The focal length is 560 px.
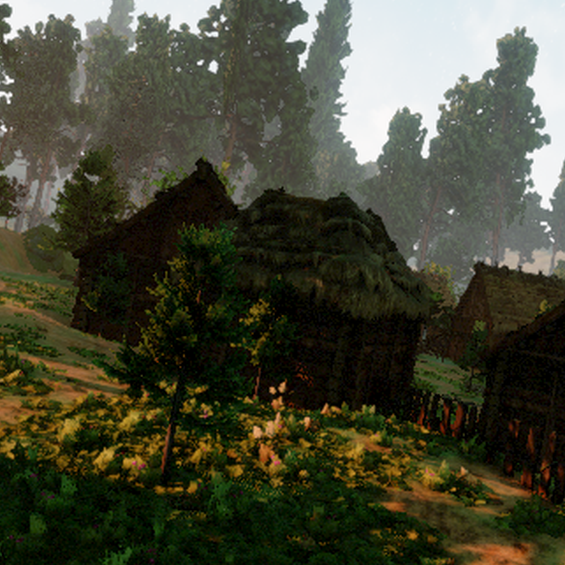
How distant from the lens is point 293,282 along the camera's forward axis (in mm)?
15698

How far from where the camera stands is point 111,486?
7382mm

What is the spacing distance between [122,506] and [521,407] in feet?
45.9

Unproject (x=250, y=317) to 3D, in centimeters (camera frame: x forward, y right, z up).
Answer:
(1574, -82, -105)

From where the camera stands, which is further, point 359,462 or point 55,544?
point 359,462

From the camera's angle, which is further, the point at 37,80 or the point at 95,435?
the point at 37,80

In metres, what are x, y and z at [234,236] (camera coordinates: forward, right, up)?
(17.73, -1.39, 1.32)

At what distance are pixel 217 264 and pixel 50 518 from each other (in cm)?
355

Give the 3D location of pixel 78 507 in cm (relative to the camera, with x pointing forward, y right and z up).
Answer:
(647, -233, -262)

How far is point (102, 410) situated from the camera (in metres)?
10.6

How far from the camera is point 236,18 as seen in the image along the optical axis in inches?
3244

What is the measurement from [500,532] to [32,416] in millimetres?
7780

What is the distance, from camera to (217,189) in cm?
2419

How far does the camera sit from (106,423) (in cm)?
1015

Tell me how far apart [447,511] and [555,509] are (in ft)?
8.27

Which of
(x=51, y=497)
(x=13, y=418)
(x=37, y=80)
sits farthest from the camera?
(x=37, y=80)

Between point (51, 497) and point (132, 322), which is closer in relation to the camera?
point (51, 497)

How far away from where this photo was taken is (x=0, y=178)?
4467 cm

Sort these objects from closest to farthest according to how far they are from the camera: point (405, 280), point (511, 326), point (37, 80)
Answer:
point (405, 280) < point (511, 326) < point (37, 80)

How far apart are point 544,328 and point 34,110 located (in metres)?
73.3

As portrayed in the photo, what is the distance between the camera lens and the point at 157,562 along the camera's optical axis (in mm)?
5533

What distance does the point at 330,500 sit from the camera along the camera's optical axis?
311 inches

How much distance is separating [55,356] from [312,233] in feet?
25.9
